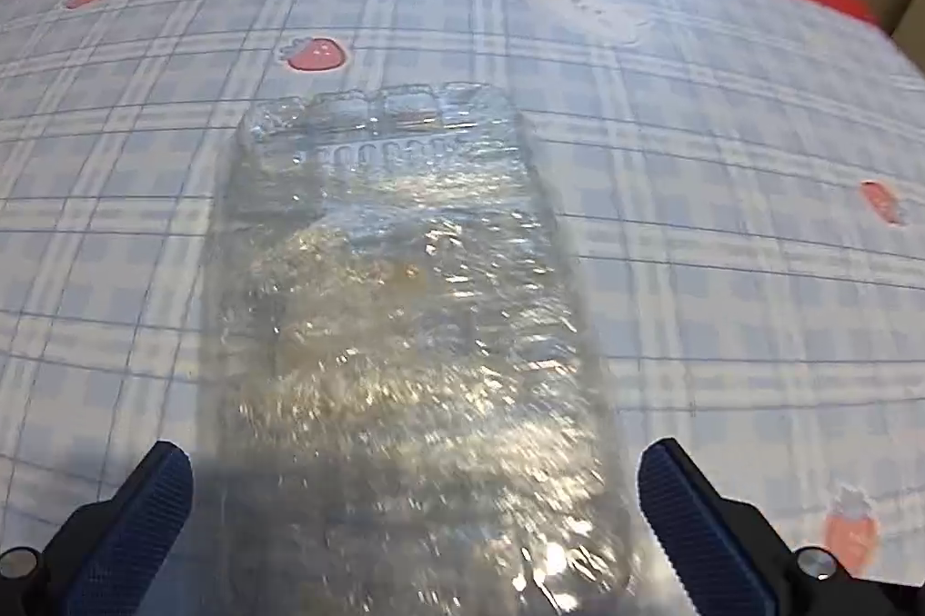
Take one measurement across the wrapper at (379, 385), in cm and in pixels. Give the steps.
Actual size ~ 11.2 cm
Endpoints: (206, 410), (592, 356)
Apparent size = sqrt((592 - 206)**2 + (410 - 356)**2) = 390 px
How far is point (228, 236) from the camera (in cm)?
17.7
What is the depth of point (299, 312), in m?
0.16
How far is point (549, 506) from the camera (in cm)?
13.6
